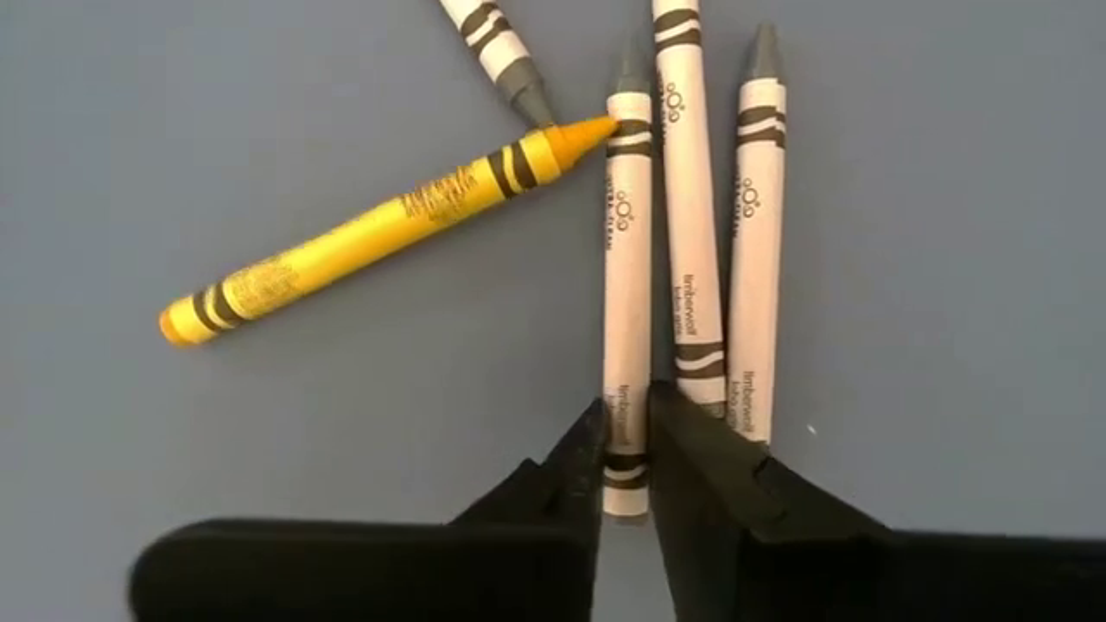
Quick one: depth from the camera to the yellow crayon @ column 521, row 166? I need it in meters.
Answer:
About 0.099 m from the camera.
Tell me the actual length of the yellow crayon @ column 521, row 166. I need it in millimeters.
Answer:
Probably 95 mm.
